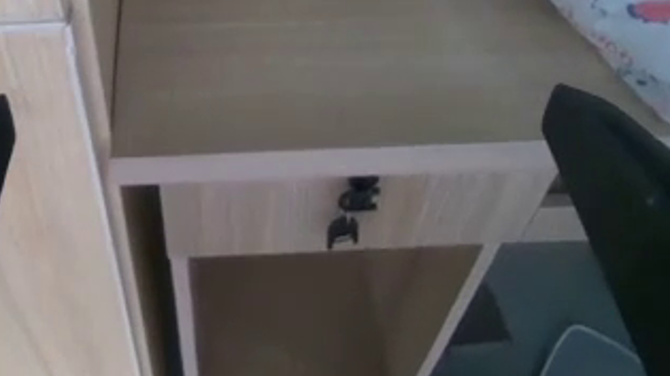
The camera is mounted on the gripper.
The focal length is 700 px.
1. Check which of point (115, 77) and point (20, 319) is farther from the camera.
Point (20, 319)
2. Given 0.6m, is point (588, 340) nearer the camera than that? Return a boolean.
False
3. What distance separates point (211, 73) from point (30, 260), in meters?
0.203m
